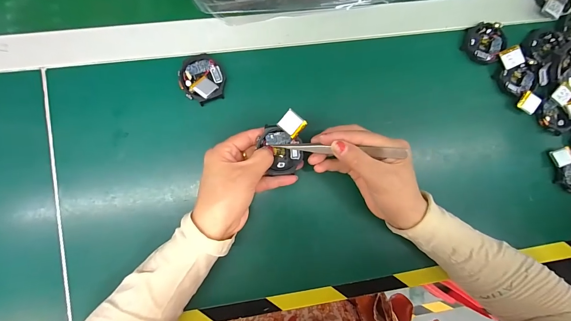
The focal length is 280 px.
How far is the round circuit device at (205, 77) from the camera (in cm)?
31.5
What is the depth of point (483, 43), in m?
0.338
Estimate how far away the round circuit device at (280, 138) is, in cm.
29.3
